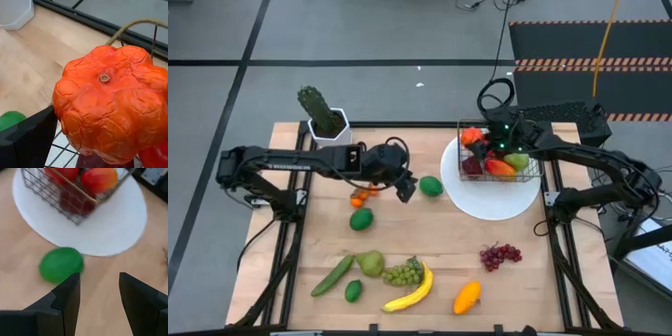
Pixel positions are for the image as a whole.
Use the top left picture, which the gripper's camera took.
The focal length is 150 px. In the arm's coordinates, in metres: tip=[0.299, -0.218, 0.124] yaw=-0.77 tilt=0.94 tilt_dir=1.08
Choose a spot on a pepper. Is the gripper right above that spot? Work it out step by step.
Pepper: at (116, 100)
Spot straight below the gripper: (108, 110)
Error right in the image ≈ 0.012 m
Error up in the image ≈ -0.005 m (measured parallel to the ground, though from here the point appears above the landing spot)
Image right, in the arm's axes = (cos(yaw), sin(yaw)) = (cos(-0.77), sin(-0.77)) = (0.718, -0.696)
Image up, in the arm's axes = (-sin(yaw), cos(yaw)) = (0.696, 0.718)
Move = error right × image right + error up × image up = 0.012 × (0.718, -0.696) + (-0.005) × (0.696, 0.718) = (0.005, -0.012) m
Target = tip + move = (0.299, -0.218) + (0.005, -0.012) = (0.304, -0.230) m
Distance to move = √(0.005² + (-0.012)²) = 0.013 m
Lined up (within 0.02 m)? 0.013 < 0.02, so yes
